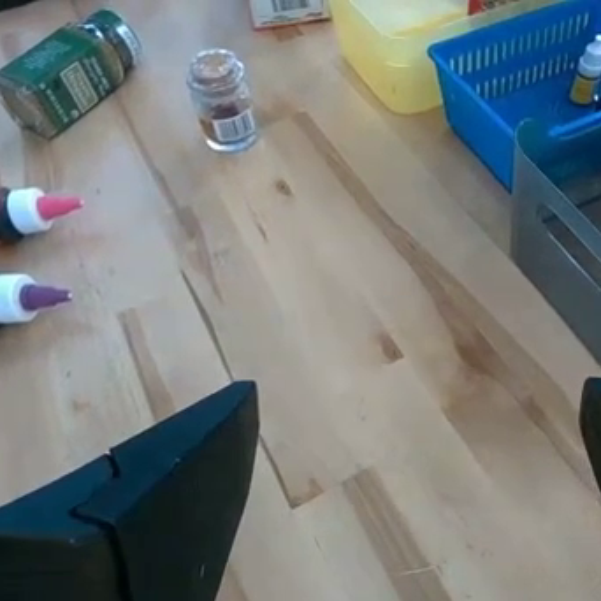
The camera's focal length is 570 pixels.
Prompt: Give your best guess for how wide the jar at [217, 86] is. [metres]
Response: 0.04 m

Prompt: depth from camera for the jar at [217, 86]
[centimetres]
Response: 37 cm

